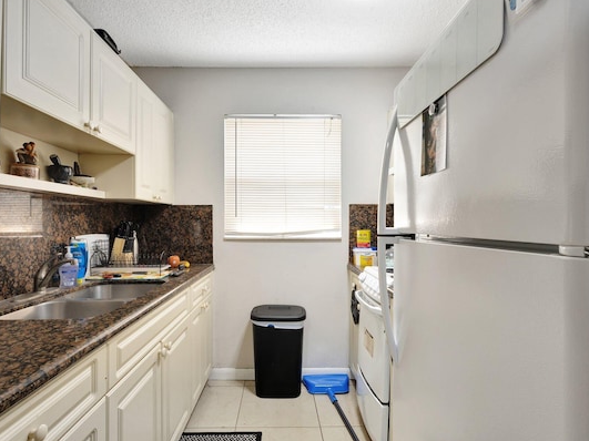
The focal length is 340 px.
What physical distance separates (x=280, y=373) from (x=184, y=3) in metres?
2.45

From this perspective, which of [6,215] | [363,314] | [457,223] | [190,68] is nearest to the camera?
[457,223]

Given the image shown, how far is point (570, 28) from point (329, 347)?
2.62 metres

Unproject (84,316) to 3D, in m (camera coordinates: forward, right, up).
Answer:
(1.57, -1.02, -0.47)

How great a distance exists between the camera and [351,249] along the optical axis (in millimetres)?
2796

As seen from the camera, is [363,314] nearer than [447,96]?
No

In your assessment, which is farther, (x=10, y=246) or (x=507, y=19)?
(x=10, y=246)

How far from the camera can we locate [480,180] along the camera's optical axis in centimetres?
67

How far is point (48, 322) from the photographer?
105 cm

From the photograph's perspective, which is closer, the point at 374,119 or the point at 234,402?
the point at 234,402

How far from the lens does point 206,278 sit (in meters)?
2.45

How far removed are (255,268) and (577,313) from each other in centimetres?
241

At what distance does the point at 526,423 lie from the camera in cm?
54

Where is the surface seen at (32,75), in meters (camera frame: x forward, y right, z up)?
(1.18, -0.95, 0.52)

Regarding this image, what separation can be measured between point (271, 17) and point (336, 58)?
72 cm

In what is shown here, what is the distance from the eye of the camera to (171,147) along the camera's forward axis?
2661 millimetres

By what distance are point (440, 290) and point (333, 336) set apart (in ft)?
6.84

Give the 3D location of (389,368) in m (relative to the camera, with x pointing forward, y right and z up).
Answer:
(1.61, 0.45, -0.71)

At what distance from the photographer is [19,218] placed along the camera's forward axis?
1533mm

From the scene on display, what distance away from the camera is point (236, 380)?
2664 mm

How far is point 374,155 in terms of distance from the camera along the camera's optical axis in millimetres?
2814

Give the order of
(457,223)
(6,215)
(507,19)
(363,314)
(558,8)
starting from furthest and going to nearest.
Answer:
(363,314), (6,215), (457,223), (507,19), (558,8)

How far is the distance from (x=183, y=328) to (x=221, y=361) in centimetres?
102
